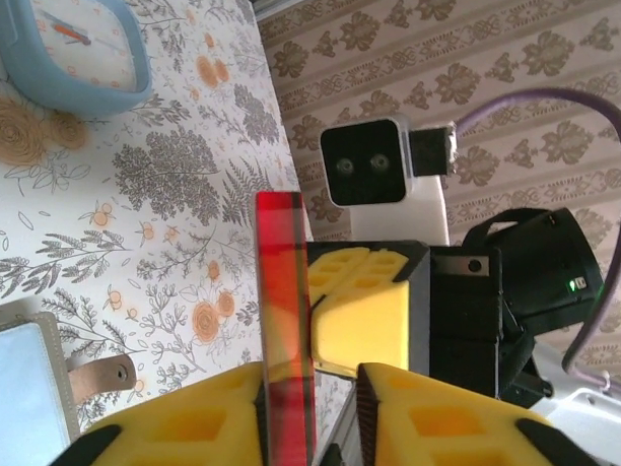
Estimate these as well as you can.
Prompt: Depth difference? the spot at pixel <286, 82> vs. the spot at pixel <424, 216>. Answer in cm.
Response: About 55 centimeters further away.

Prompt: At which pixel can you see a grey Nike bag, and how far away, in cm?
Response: There isn't a grey Nike bag in this view.

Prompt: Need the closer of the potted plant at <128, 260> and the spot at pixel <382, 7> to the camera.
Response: No potted plant in view, so I can't say.

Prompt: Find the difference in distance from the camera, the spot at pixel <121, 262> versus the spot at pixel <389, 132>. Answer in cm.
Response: By about 12 centimeters.

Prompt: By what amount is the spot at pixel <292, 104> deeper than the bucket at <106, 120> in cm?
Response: This image doesn't seem to have a bucket in it.

